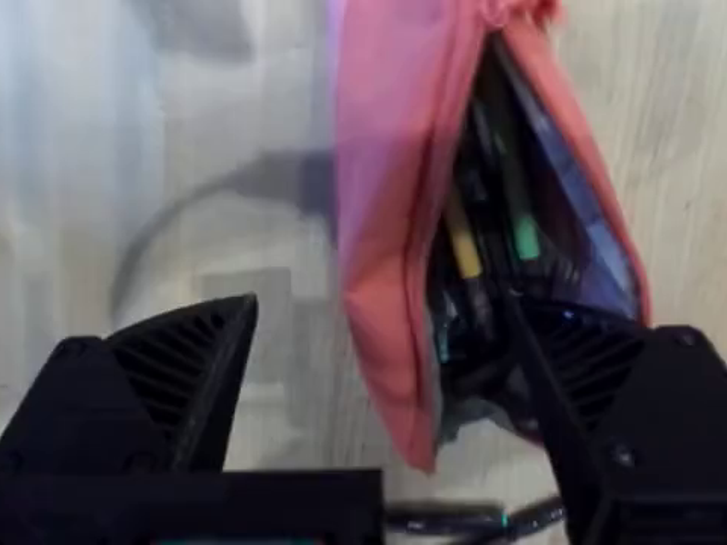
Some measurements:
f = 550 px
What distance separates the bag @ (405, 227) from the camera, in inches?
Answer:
7.7 inches
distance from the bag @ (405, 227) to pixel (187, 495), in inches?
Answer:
4.8 inches
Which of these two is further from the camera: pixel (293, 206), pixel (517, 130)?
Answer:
pixel (293, 206)
